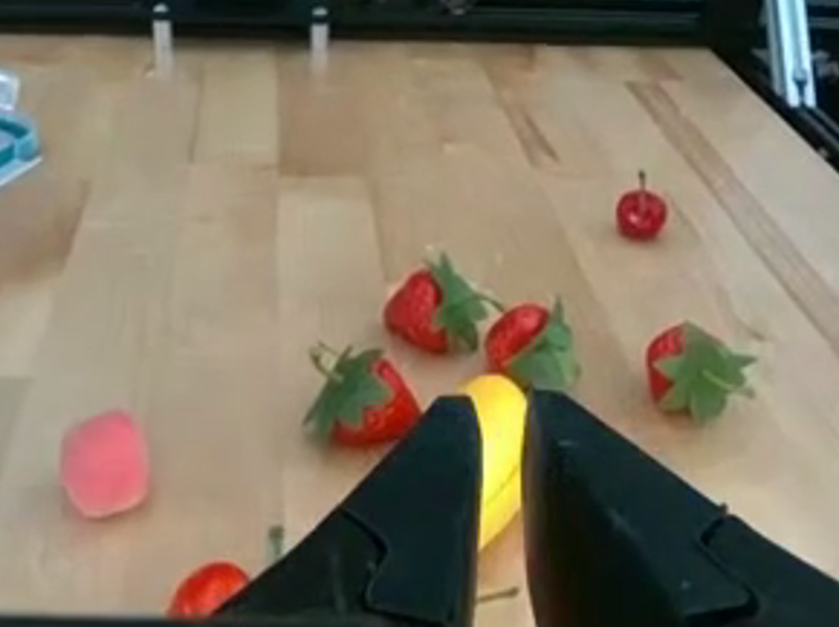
The pink ball at column 102, row 449 measures 1.1 inches across.
Relative to the camera, the pink ball at column 102, row 449 sits at a depth of 11.5 inches.
